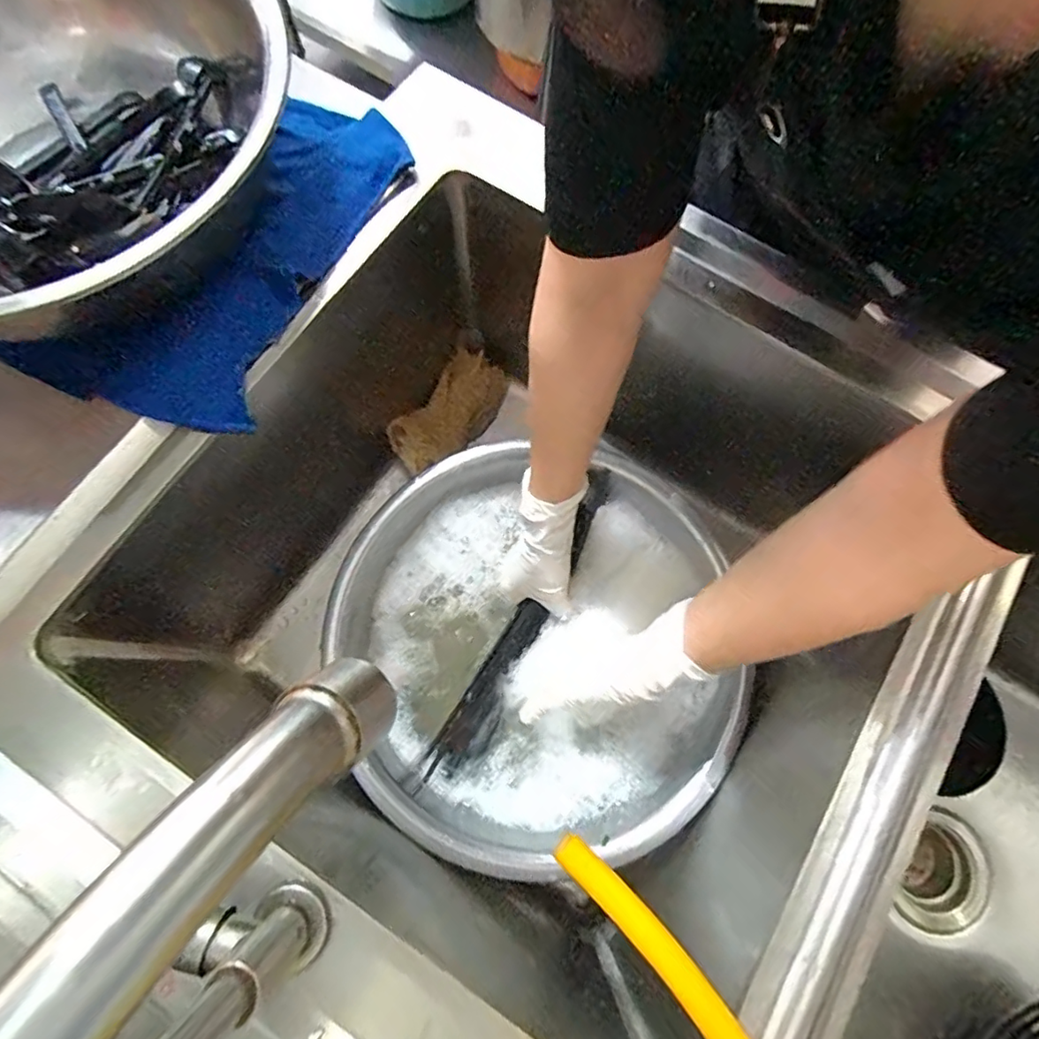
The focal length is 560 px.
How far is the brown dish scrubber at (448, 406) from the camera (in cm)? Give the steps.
Edges: (499, 367), (406, 470)
Actual span ≈ 15.8 cm
Span in pixels = √((499 - 406)² + (470 - 367)²) = 139 px
Distance from the camera = focal length · actual span / span in pixels = 560 · 15.8 / 139 = 63.7 cm
